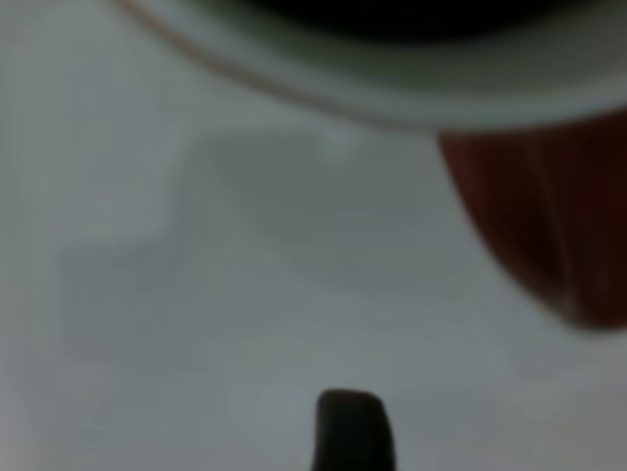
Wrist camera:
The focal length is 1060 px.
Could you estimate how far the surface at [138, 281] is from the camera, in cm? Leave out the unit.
19.7
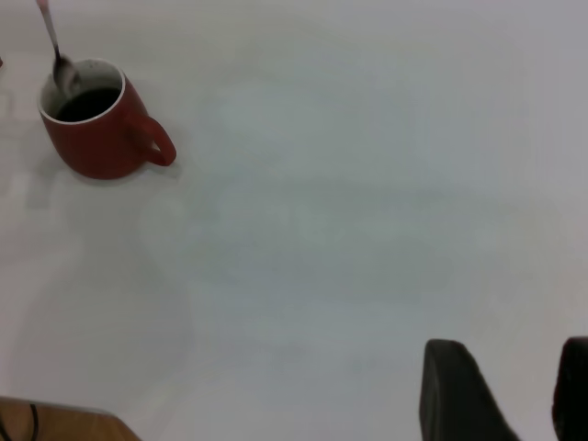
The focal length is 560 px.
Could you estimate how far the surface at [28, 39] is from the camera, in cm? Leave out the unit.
69.3
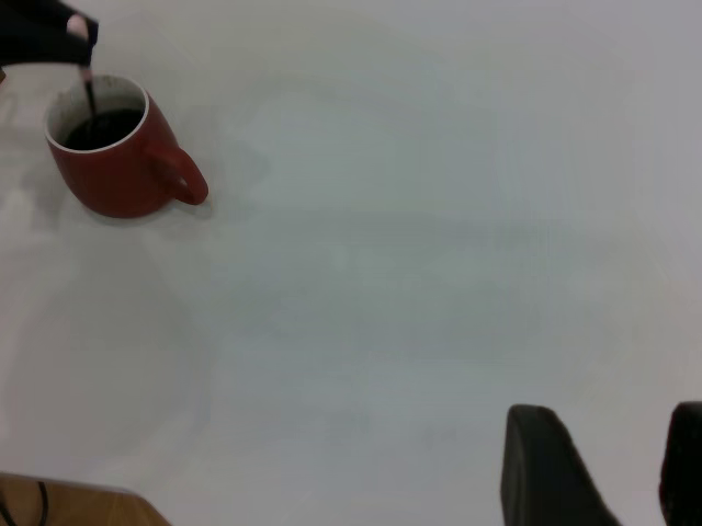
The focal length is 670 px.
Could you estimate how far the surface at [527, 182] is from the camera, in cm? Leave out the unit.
59.5
